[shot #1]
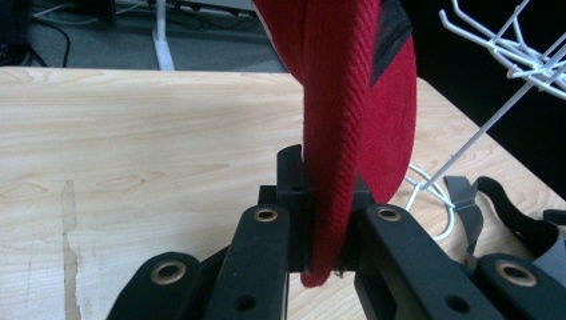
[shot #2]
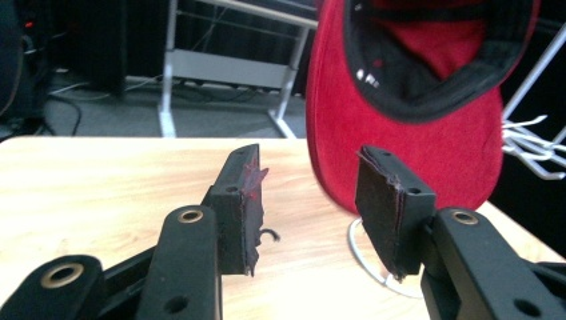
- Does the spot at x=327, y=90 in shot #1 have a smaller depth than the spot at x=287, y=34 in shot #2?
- yes
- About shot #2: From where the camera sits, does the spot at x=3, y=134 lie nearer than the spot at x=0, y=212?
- no
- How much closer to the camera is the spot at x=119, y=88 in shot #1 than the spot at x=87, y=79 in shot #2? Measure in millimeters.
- 1157 mm
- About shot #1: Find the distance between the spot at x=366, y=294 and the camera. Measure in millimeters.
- 75 mm
